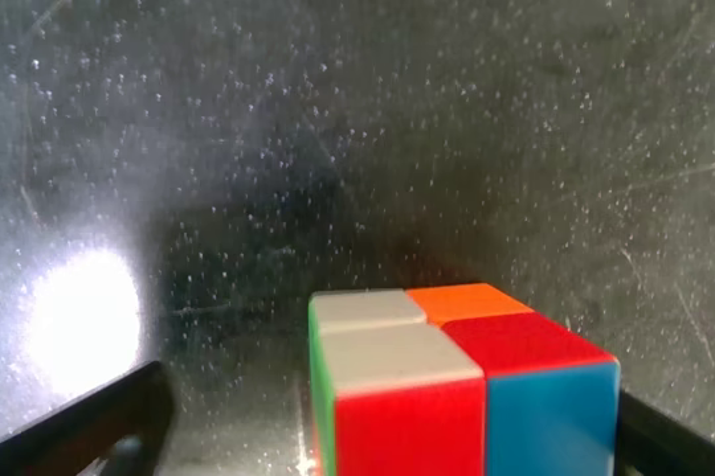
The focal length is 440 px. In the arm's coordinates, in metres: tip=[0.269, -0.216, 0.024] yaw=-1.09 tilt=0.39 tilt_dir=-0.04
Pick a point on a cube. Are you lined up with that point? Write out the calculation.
Cube: pixel (551, 376)
Going straight down, the gripper lands at: (369, 375)
Gap right in the image ≈ 0.023 m
Gap up in the image ≈ 0.014 m
Image right, in the arm's axes = (cos(yaw), sin(yaw)) = (cos(-1.09), sin(-1.09)) = (0.462, -0.887)
Image up, in the arm's axes = (-sin(yaw), cos(yaw)) = (0.887, 0.462)
Move = gap right × image right + gap up × image up = 0.023 × (0.462, -0.887) + 0.014 × (0.887, 0.462) = (0.023, -0.014) m
Goal = tip + move = (0.269, -0.216) + (0.023, -0.014) = (0.292, -0.230) m
Length of the move = √(0.023² + (-0.014)²) = 0.027 m
Lined up (within 0.02 m)? 0.027 ≥ 0.02, so no
